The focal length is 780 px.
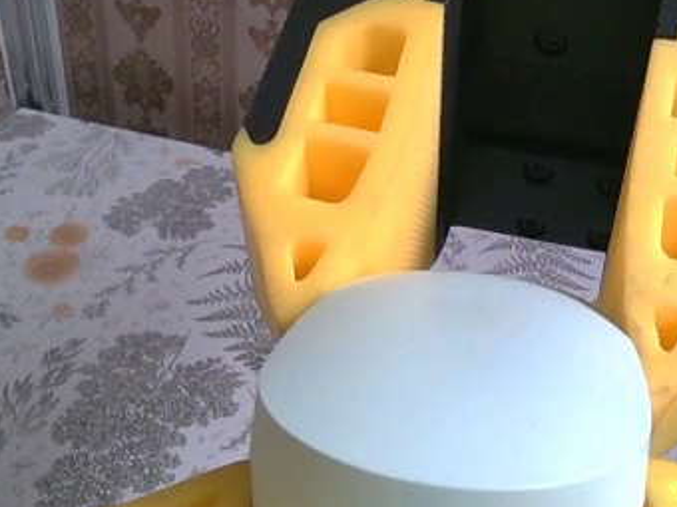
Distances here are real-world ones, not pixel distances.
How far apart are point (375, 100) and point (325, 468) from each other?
2.64 inches

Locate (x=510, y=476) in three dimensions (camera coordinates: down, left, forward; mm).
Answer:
(19, -15, 65)

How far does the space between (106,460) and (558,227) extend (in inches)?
14.88

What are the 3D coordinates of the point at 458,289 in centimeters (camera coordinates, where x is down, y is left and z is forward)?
(0.4, -1.4, 9.1)

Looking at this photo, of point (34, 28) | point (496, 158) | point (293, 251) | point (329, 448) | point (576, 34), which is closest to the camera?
point (329, 448)

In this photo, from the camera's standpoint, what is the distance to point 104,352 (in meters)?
0.54

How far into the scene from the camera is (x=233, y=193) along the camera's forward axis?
2.331ft

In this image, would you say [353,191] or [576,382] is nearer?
[576,382]

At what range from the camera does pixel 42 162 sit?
734 mm

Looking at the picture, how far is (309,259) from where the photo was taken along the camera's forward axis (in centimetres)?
10.9

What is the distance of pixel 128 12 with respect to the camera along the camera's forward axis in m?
0.80

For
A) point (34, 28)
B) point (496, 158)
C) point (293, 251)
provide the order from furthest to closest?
point (34, 28), point (496, 158), point (293, 251)

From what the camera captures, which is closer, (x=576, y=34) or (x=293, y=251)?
(x=293, y=251)

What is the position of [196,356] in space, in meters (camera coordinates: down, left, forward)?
(0.069, 0.095, 0.546)

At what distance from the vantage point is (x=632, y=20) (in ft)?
0.45

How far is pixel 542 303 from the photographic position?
0.289 ft

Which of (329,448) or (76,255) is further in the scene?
(76,255)

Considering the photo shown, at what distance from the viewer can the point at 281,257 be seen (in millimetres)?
108

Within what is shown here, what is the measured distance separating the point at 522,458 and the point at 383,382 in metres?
0.02

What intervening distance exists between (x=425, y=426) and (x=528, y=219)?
0.11m

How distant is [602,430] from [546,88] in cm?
9.6

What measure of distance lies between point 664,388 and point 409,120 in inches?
2.08

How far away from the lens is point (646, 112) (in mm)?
108
